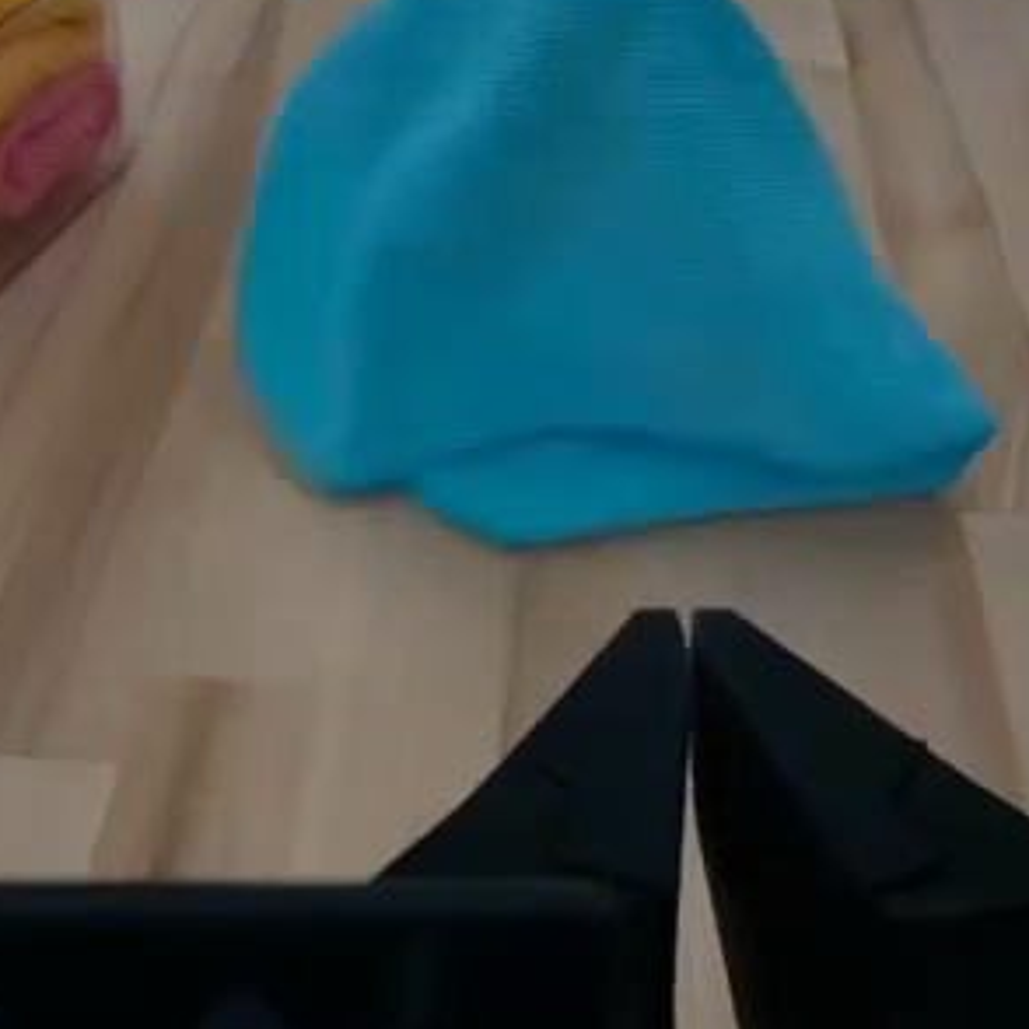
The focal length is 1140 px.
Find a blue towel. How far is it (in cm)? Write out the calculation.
Pixel: (586, 337)
Edges: (264, 410), (805, 123)
Apparent span = sqrt((805 - 264)**2 + (410 - 123)**2) = 612 px
Physical span ~ 17.3 cm
Distance from the camera = focal length * physical span / apparent span = 1140 * 17.3 / 612 = 32.2 cm
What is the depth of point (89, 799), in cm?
26.5
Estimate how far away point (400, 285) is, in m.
0.300
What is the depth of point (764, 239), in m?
0.297
